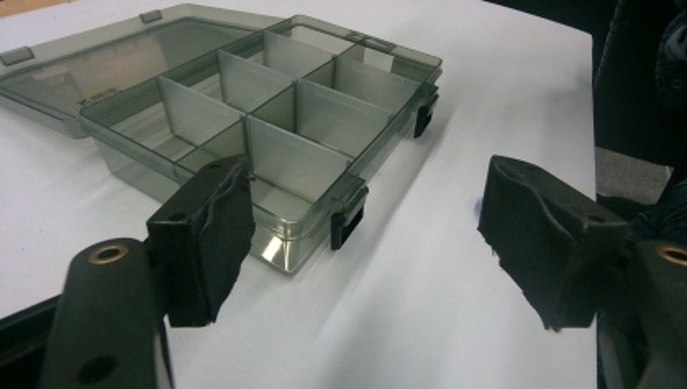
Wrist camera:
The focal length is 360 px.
Prompt: Is it the case that the spot at pixel (54, 202) is closer to the camera than the spot at pixel (358, 27)?
A: Yes
B: No
Response: A

Prompt: Distance from camera to the spot at pixel (264, 23): does it exceed 200 mm?
A: Yes
B: No
Response: A

Prompt: How far does the spot at pixel (13, 146) lie from the point of view of this shot?
A: 130 mm
B: 204 mm
Response: B

